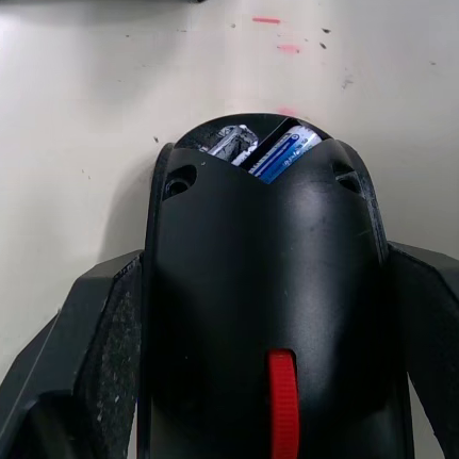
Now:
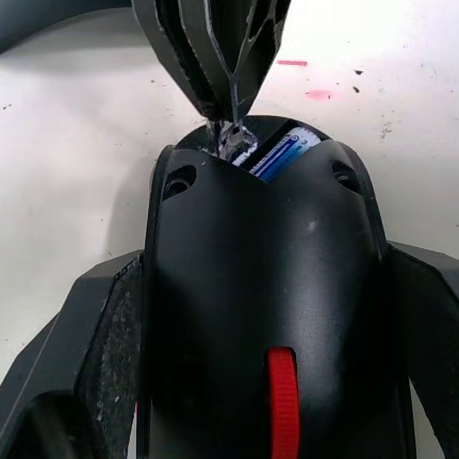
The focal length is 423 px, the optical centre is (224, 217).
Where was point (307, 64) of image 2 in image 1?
[279, 22]
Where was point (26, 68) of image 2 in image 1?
[13, 17]
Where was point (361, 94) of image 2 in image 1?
[328, 50]
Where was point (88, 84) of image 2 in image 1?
[73, 33]
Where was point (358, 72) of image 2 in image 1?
[326, 31]
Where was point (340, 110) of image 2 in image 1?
[307, 63]
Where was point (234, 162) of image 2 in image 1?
moved
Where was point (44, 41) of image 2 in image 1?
out of view
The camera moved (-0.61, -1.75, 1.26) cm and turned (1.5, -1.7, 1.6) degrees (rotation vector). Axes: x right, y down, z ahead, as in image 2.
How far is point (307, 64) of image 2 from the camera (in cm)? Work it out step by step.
Same point in image 1: (279, 22)
Lens distortion: small
Corrected for the turn = (279, 22) rotated by (-1.5, 1.7, -1.6) degrees = (286, 33)
Disparity in y = 33 - 64 = -31 px
Pixels from centre = 33 - 217 = -184 px
Depth = (focal length * move down - pixels from centre * move ahead) / disparity = (423 * (-1.75) - (-184) * 1.26) / (-31) = (-740.25 - (-231.84)) / (-31) = -508.41 / (-31) = 16.4 cm
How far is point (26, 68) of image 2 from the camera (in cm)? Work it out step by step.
Same point in image 1: (13, 17)
Lens distortion: small
Corrected for the turn = (13, 17) rotated by (-1.5, 1.7, -1.6) degrees = (26, 39)
Disparity in y = 39 - 68 = -29 px
Pixels from centre = 39 - 217 = -178 px
Depth = (focal length * move down - pixels from centre * move ahead) / disparity = (423 * (-1.75) - (-178) * 1.26) / (-29) = (-740.25 - (-224.28)) / (-29) = -515.97 / (-29) = 17.8 cm
